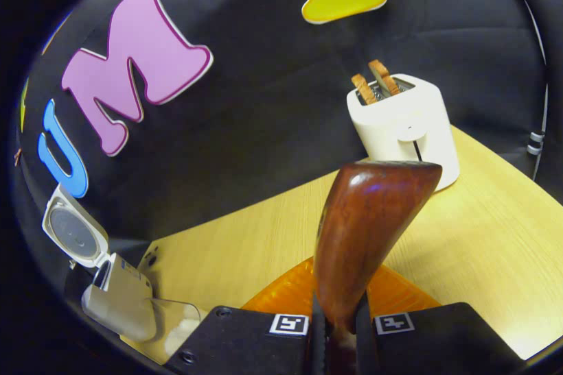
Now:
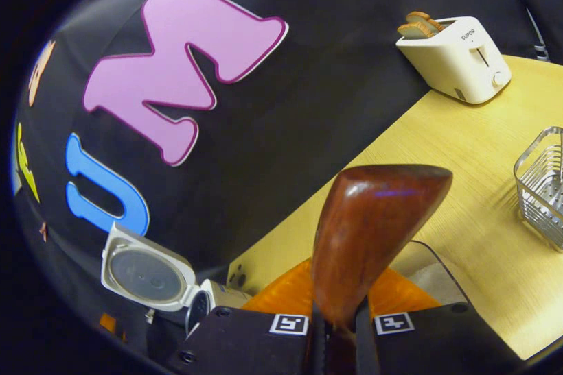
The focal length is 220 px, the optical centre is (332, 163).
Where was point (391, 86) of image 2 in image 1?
[327, 140]
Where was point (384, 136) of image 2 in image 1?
[301, 189]
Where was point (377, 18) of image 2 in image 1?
[335, 59]
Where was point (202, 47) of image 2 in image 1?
[139, 65]
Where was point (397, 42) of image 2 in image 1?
[348, 94]
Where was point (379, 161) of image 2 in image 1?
[278, 212]
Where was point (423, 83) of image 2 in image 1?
[361, 147]
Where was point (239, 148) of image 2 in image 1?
[158, 160]
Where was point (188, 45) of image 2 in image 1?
[129, 60]
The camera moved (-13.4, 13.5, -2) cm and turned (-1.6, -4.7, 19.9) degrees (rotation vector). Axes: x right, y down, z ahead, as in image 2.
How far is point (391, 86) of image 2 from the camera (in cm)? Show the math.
Same point in image 1: (327, 140)
Lens distortion: too large to triangulate
Depth ≈ 44.8 cm
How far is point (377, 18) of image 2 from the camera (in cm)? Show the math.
Same point in image 1: (335, 59)
Lens distortion: too large to triangulate
Depth ≈ 34.9 cm
